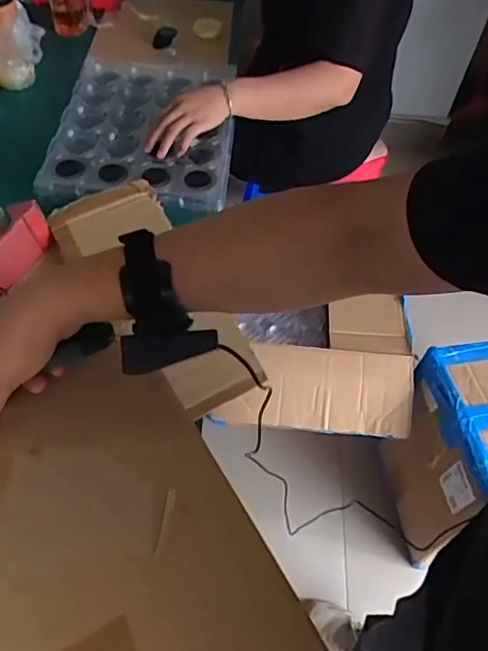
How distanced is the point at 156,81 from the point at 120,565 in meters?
0.917

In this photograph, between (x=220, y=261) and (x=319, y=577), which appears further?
(x=319, y=577)

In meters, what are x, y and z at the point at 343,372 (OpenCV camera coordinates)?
(0.199, 0.093, 1.088)

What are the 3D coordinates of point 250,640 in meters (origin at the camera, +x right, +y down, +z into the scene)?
(0.004, 0.195, 0.346)

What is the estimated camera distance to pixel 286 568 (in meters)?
1.202

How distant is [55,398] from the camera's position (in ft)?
1.354

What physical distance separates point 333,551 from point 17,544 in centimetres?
100.2

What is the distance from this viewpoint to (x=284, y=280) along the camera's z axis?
37.7cm

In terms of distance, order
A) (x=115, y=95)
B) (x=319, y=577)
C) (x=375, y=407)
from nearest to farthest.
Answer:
(x=115, y=95) < (x=375, y=407) < (x=319, y=577)

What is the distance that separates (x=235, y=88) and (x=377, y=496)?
917 mm

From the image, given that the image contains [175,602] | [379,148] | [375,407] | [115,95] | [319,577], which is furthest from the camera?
[379,148]

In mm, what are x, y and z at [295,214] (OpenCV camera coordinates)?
(34, -74, 355)

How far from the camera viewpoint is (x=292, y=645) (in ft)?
1.147

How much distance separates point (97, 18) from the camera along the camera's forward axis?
115.6 cm

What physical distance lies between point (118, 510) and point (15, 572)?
0.070 meters

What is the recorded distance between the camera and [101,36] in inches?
45.14

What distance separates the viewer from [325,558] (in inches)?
47.91

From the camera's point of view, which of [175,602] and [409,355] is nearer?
[175,602]

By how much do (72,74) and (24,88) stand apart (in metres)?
0.097

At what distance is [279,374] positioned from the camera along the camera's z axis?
1.085 m

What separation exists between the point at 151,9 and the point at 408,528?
1.278 metres

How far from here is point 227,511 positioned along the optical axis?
0.390 meters

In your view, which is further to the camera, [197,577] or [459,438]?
[459,438]
